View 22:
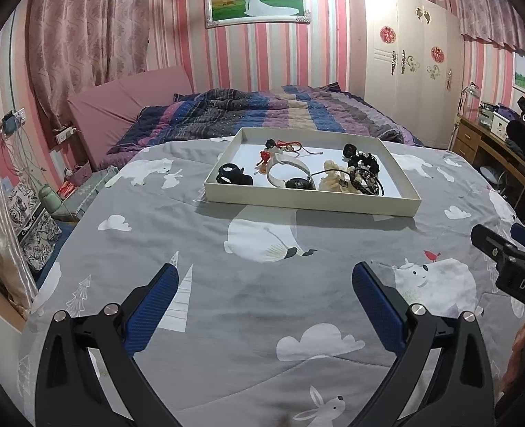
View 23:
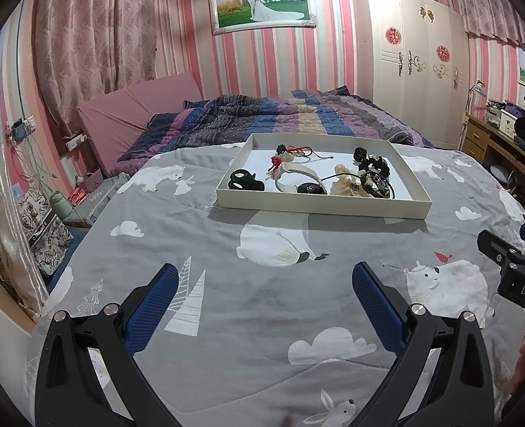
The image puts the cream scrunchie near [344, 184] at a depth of 0.31 m.
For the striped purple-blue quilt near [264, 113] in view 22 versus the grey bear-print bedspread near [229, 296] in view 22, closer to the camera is the grey bear-print bedspread.
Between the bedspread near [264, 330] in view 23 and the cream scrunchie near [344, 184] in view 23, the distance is 0.24 m.
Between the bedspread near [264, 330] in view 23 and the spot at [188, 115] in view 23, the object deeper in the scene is the spot at [188, 115] in view 23.
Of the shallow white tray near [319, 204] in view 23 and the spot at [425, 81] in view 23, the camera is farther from the spot at [425, 81] in view 23.
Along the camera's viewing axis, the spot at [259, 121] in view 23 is 1.41 m out.
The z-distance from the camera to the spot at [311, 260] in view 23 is 0.24 m.
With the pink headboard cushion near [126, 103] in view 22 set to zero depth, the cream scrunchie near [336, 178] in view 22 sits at -1.02 m.
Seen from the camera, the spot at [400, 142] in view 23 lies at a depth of 1.01 m.
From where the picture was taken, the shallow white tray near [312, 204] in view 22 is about 0.29 m away.
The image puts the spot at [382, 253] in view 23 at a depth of 0.23 m.
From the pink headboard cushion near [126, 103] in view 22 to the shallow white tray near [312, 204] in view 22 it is 1.84 m.
